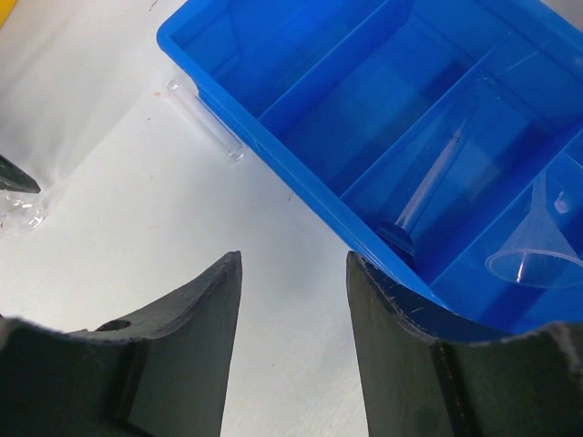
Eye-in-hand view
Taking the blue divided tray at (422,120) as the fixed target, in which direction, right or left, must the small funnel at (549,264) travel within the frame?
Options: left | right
left
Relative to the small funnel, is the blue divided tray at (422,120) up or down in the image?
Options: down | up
up
